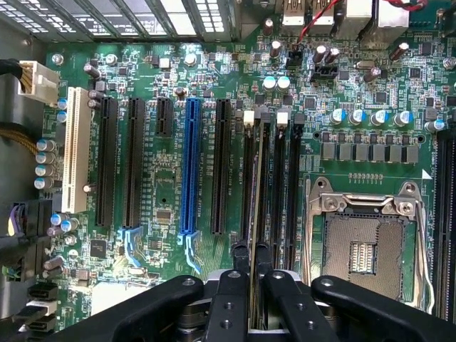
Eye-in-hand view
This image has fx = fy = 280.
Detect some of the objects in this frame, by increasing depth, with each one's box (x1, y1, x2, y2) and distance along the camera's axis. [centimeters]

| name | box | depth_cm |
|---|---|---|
| green computer motherboard | [47, 10, 456, 330] | 18.0 |
| black cable connector | [12, 305, 48, 324] | 18.7 |
| white power connector | [17, 61, 60, 105] | 18.8 |

